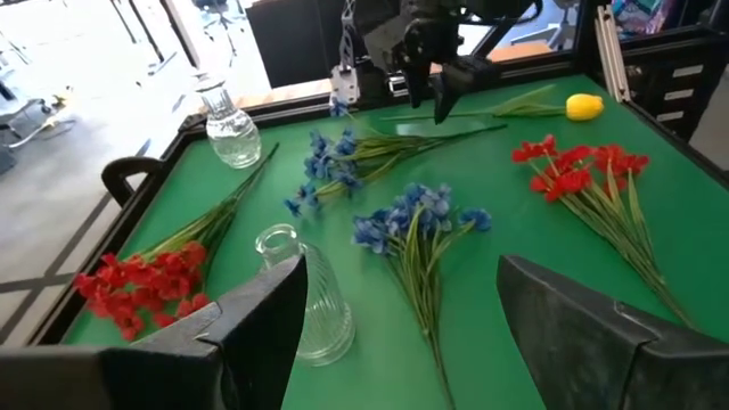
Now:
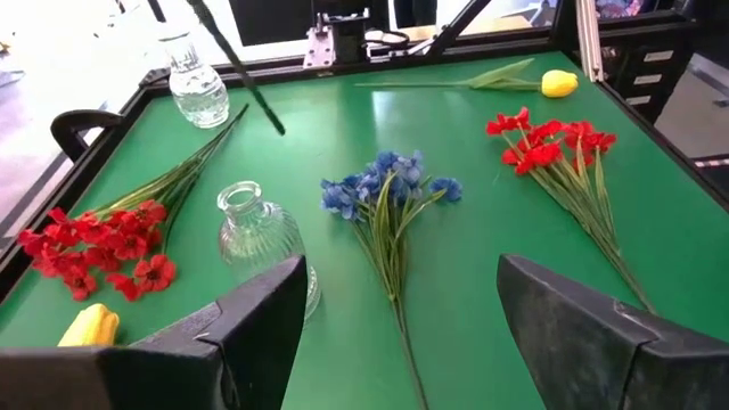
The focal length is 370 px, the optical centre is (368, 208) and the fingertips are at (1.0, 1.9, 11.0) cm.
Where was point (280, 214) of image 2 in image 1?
[315, 255]
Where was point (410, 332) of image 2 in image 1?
[446, 367]
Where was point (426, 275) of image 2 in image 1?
[459, 307]
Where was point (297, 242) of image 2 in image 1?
[331, 279]
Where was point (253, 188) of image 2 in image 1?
[288, 231]
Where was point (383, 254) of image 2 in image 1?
[415, 288]
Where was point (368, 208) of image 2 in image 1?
[398, 242]
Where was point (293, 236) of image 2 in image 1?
[327, 275]
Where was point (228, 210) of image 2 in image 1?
[265, 253]
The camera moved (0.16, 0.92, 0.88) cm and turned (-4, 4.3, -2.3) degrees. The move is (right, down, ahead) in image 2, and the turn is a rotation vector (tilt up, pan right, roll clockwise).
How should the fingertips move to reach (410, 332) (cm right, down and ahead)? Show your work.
Match in image 1: (446, 367)
Lens distortion: small
Corrected for the turn = (446, 367) rotated by (4, -4.3, 2.3) degrees = (410, 338)
Shift in y = 338 − 332 = 6 px, too small to triangulate
Depth ≈ 30.2 cm
Right of the camera = (x − centre x) × depth ÷ focal length = (410 − 368) × 30.2 ÷ 370 = 3.4 cm
Down from the camera = (y − centre y) × depth ÷ focal length = (332 − 208) × 30.2 ÷ 370 = 10.1 cm
Offset = (right, down, depth) − fingertips = (3.4, 10.1, 30.2) − (1.0, 1.9, 11.0) = (2.4, 8.2, 19.2) cm
Between the fingers? no
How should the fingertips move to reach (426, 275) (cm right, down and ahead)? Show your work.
Match in image 1: (459, 307)
Lens distortion: small
Corrected for the turn = (459, 307) rotated by (4, -4.3, 2.3) degrees = (425, 281)
Shift in y = 281 − 275 = 6 px, too small to triangulate
Depth ≈ 34.0 cm
Right of the camera = (x − centre x) × depth ÷ focal length = (426 − 368) × 34.0 ÷ 370 = 5.3 cm
Down from the camera = (y − centre y) × depth ÷ focal length = (275 − 208) × 34.0 ÷ 370 = 6.2 cm
Offset = (right, down, depth) − fingertips = (5.3, 6.2, 34.0) − (1.0, 1.9, 11.0) = (4.3, 4.3, 23.0) cm
Between the fingers? no
